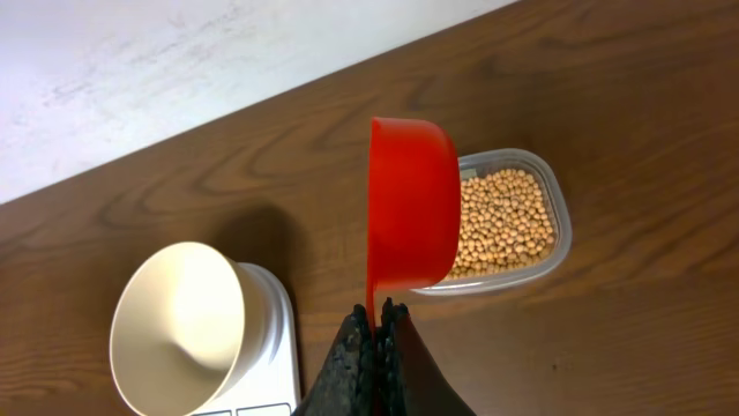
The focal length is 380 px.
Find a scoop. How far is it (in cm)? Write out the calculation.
Location: (413, 168)
Opposite edges: (368, 222), (459, 224)
Span in pixels = sqrt((459 - 368)^2 + (224 - 222)^2) = 91 px
Actual span: about 2.4 cm
Distance = focal length * actual span / span in pixels = 380 * 2.4 / 91 = 10.0 cm
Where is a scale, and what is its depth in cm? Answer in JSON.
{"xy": [266, 393], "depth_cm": 39.8}
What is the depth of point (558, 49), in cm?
42.8
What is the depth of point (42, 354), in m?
0.555
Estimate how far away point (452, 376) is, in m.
0.364
